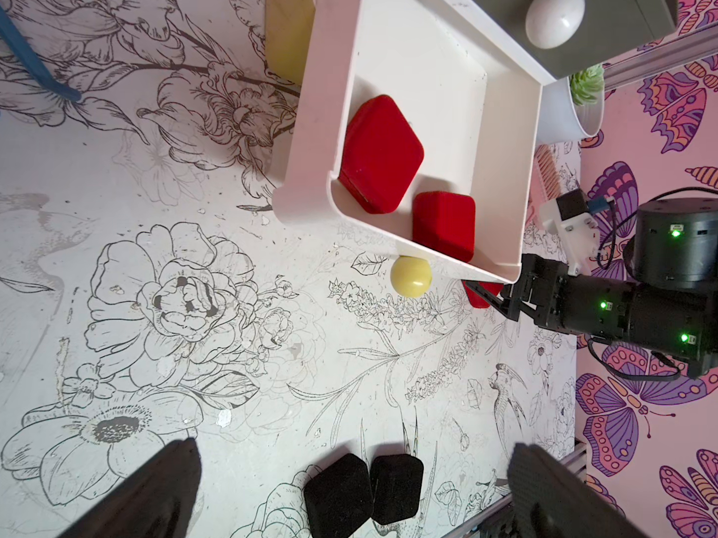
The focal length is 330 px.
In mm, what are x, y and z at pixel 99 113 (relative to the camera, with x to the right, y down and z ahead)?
(-159, -90, 205)

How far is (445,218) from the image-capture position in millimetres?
244

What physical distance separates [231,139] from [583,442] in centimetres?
85.0

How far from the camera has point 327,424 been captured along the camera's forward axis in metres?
0.30

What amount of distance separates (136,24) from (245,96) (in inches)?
2.95

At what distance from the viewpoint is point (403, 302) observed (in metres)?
0.37

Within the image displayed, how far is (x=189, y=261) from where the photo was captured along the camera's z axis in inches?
9.29

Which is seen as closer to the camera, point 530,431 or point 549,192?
point 530,431

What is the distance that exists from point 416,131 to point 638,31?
0.14m

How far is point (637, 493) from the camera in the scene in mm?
642

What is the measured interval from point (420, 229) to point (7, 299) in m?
0.25

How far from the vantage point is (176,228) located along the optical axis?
23.1 centimetres

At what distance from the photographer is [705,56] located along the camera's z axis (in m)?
0.63

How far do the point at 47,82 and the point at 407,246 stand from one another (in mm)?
222

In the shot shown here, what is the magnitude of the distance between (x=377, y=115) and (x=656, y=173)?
74.7 cm

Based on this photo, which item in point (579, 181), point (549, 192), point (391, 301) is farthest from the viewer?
point (579, 181)

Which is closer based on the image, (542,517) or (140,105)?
(542,517)

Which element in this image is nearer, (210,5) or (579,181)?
(210,5)

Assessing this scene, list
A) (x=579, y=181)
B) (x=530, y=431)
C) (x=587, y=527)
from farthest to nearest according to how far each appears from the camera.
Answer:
(x=579, y=181) → (x=530, y=431) → (x=587, y=527)

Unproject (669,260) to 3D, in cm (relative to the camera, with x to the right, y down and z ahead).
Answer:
(22.7, -0.6, 24.6)

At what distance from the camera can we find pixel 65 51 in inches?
7.72

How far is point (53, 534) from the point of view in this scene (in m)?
0.19

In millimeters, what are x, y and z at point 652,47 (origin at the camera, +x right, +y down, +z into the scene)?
(574, -405, 661)
